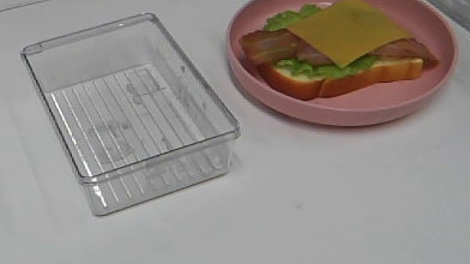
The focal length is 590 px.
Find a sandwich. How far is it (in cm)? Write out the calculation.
Location: (314, 52)
Endpoints: (253, 65), (407, 31)
Span in pixels = √((407 − 253)² + (65 − 31)²) = 158 px
Physical span ≈ 14.5 cm
Depth = focal length × physical span / span in pixels = 590 × 14.5 / 158 = 54.1 cm
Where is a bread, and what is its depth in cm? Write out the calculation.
Location: (299, 85)
Endpoints: (267, 83), (420, 75)
Span in pixels = √((420 − 267)² + (83 − 75)²) = 153 px
Physical span ≈ 14.1 cm
Depth = focal length × physical span / span in pixels = 590 × 14.1 / 153 = 54.4 cm
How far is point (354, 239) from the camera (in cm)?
44.4
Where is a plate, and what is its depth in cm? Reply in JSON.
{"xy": [384, 102], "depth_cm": 53.7}
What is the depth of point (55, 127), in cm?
49.1
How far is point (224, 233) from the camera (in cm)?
45.5
